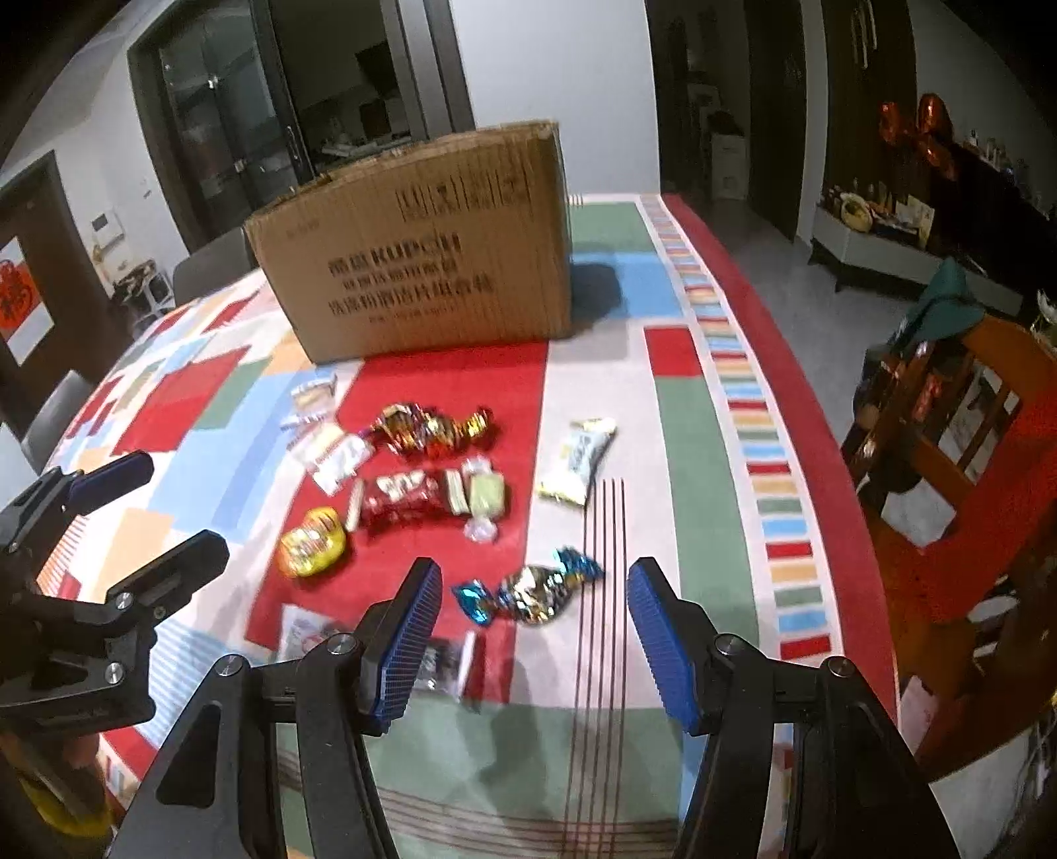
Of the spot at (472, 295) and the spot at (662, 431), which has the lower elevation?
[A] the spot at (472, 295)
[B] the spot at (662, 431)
[B] the spot at (662, 431)

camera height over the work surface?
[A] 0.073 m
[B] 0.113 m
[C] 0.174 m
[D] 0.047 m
[C] 0.174 m

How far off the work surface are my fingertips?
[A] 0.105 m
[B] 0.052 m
[B] 0.052 m

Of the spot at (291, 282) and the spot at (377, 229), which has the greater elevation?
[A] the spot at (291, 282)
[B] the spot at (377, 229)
[B] the spot at (377, 229)

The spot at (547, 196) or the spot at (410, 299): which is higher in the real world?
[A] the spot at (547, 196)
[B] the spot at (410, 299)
[A] the spot at (547, 196)

